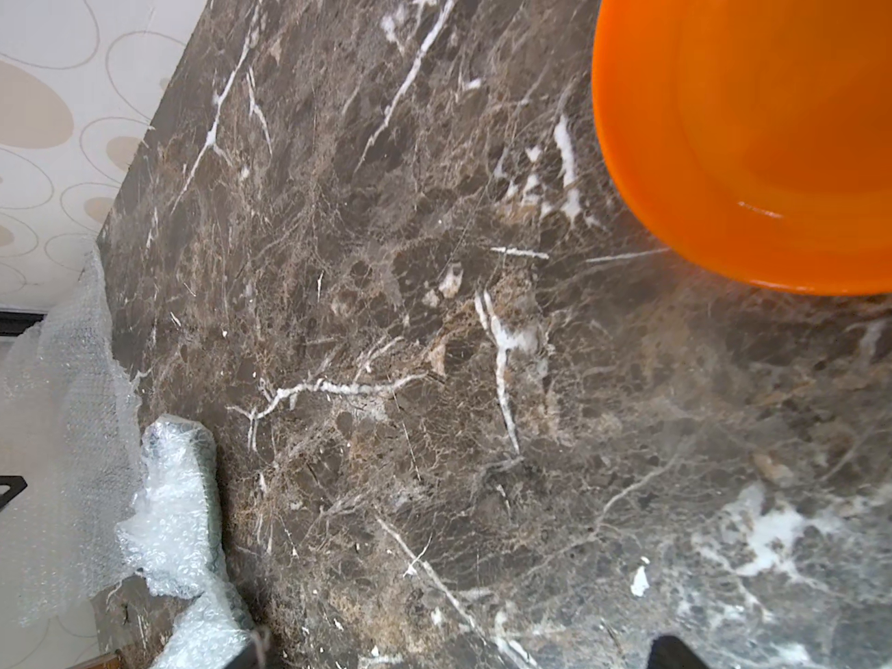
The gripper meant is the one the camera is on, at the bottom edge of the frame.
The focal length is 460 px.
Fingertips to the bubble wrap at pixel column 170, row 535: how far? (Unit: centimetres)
approx 37.5 centimetres
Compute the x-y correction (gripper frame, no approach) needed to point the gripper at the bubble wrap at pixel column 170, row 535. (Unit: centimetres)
left: 24.2 centimetres, down: 17.2 centimetres
